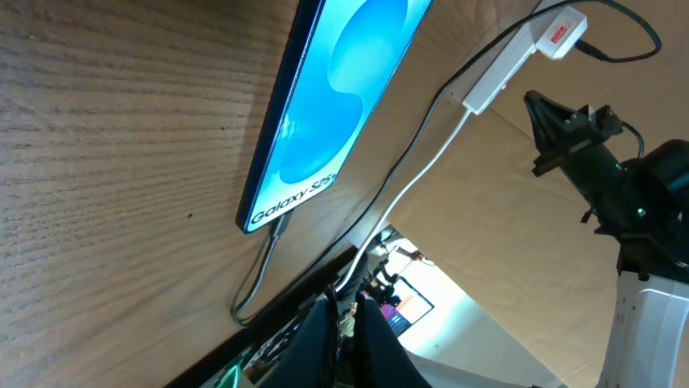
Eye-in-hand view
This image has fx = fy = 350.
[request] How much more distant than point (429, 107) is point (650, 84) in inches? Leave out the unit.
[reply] 14.4
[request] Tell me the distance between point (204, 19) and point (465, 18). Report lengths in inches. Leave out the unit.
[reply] 8.2
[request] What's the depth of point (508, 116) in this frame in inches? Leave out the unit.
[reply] 33.0
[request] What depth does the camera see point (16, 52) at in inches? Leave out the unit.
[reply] 2.4
